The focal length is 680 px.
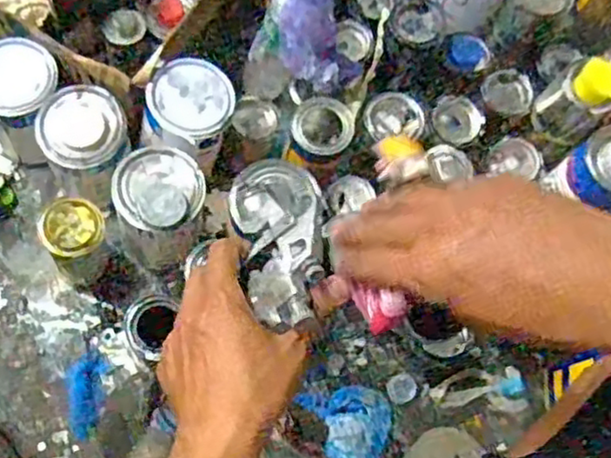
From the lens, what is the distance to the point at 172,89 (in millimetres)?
814

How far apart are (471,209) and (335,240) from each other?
0.113 metres

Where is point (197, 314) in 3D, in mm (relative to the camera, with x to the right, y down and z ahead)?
(-72, 58, 441)

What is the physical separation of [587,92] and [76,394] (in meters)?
0.706

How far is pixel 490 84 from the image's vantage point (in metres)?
1.007

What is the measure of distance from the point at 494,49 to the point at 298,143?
0.326 meters

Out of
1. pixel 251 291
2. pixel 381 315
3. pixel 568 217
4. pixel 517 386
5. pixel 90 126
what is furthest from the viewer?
pixel 517 386

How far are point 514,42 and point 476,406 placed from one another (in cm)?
47.5

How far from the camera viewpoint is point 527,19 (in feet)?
3.171

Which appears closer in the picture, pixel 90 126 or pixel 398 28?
pixel 90 126

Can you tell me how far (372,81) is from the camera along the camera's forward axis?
974mm

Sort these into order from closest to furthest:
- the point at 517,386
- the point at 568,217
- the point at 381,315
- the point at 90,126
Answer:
the point at 568,217, the point at 381,315, the point at 90,126, the point at 517,386

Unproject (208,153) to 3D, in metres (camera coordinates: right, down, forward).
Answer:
(-0.121, -0.087, 0.829)

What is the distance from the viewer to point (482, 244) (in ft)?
1.173

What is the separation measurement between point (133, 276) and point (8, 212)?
0.193 meters

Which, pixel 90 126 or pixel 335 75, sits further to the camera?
pixel 335 75

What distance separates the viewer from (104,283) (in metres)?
0.846

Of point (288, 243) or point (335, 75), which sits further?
point (335, 75)

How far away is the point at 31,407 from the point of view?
77.6cm

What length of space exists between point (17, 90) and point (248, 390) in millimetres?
570

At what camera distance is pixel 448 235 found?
14.33 inches

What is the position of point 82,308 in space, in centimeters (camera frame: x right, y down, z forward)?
(-28.7, 10.2, 83.2)

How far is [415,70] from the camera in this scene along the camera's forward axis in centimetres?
95.9
